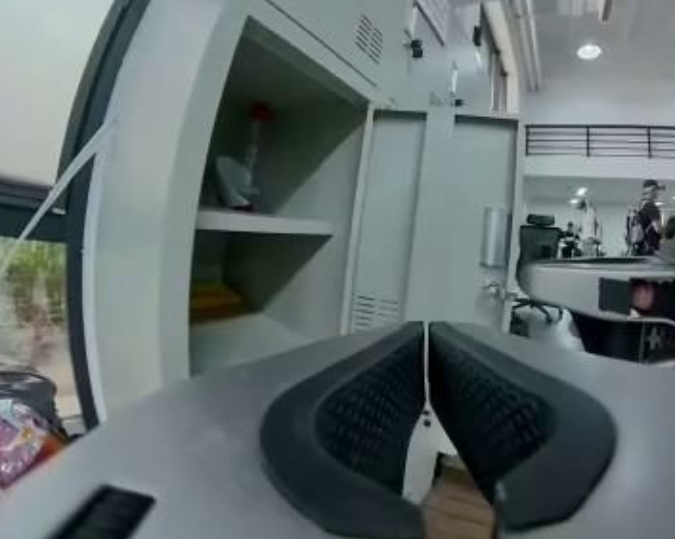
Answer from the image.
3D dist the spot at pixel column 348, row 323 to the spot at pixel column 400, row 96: 42.3 cm.
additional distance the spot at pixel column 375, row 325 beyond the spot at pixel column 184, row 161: 22.8 cm.
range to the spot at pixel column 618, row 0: 175.9 cm.
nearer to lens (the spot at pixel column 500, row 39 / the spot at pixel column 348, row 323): The spot at pixel column 348, row 323.
